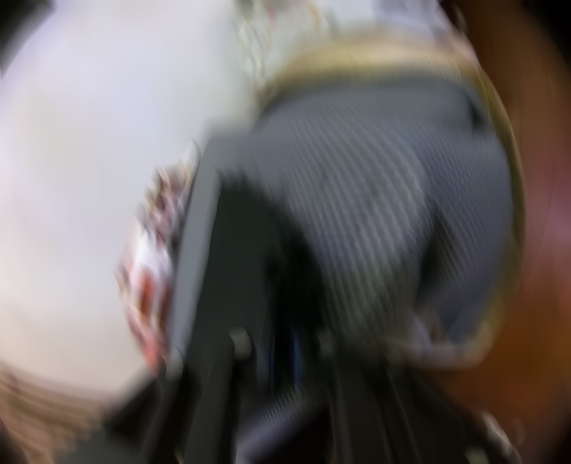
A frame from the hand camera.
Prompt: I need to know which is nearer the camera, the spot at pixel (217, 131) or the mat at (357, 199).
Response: The mat at (357, 199).

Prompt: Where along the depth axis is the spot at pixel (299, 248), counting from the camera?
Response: Roughly 118 mm.

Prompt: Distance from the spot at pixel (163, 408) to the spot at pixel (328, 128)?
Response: Roughly 164 mm.

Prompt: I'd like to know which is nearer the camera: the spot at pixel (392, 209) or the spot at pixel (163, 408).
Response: The spot at pixel (163, 408).

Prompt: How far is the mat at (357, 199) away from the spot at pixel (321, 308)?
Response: Roughly 55 mm.

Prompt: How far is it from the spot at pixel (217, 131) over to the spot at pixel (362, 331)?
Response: Roughly 432 mm.

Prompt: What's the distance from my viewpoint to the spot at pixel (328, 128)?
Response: Roughly 134 mm.

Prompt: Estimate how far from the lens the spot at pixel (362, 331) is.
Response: Roughly 85 mm.

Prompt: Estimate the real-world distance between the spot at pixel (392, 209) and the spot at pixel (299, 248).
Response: Roughly 53 mm.

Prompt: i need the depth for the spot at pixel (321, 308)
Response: Roughly 102 mm.

